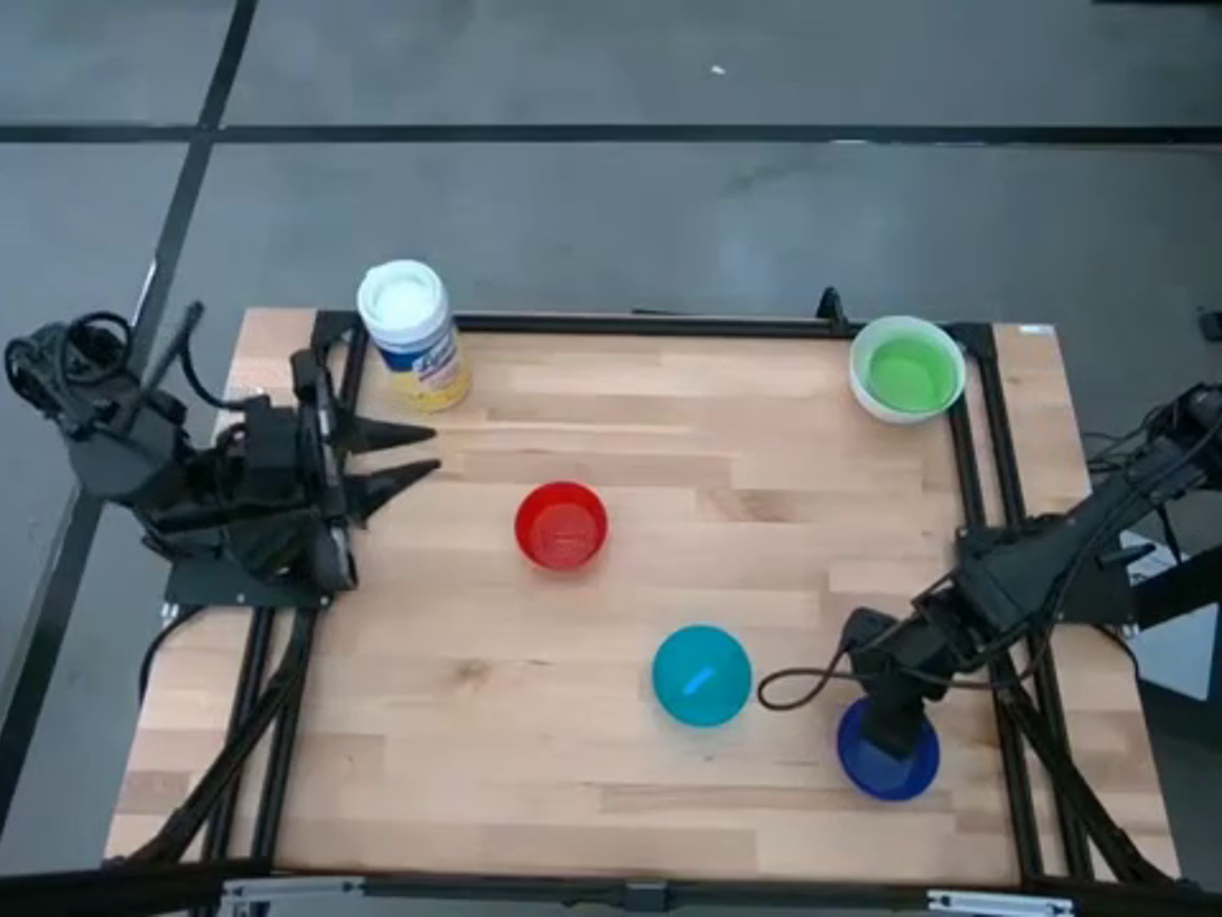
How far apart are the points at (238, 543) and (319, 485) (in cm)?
36.6
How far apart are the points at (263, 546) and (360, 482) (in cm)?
38.8
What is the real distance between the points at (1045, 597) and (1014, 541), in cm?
23.3
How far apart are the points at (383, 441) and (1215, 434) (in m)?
0.700
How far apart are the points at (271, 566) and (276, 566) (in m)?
0.007
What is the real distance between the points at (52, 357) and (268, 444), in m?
0.292
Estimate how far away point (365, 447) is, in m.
0.630
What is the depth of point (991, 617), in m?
0.708
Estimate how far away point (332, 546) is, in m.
0.562
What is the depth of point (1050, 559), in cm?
70.1
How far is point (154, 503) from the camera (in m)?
0.529
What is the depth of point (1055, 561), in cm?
69.9
